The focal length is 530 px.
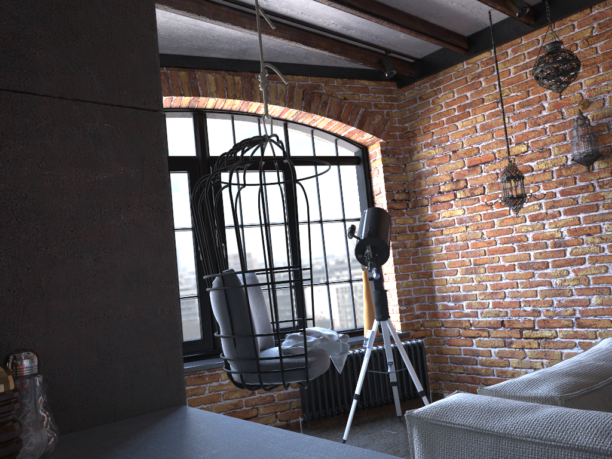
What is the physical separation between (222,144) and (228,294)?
41.1 metres

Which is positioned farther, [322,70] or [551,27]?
[322,70]

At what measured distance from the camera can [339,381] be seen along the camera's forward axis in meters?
3.79

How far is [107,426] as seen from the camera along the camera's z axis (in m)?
0.78

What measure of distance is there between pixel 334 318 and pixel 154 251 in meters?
41.4

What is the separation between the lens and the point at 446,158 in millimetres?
4223

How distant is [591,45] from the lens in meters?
3.39

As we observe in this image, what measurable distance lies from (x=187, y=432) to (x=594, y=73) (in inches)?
141

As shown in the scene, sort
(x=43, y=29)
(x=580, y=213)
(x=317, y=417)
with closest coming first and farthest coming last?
(x=43, y=29)
(x=580, y=213)
(x=317, y=417)

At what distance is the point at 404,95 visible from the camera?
4534mm

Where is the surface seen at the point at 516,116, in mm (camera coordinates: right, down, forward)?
(1503, -832, 3780)

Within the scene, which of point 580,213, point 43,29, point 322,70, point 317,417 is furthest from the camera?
point 322,70

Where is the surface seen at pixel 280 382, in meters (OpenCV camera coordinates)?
(-0.11, 0.63, 2.24)

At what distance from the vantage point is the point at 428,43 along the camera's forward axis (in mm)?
4069

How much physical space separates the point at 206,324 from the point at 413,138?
227 centimetres

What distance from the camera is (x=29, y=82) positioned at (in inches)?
31.0

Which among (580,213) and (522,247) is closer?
(580,213)

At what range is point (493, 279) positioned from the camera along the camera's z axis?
155 inches

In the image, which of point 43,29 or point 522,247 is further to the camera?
point 522,247

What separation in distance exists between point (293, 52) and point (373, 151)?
1103mm

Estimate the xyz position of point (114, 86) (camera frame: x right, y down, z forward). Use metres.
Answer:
(-0.32, -0.24, 0.87)

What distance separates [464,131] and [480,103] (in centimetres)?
24

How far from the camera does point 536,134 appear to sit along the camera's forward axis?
367 cm
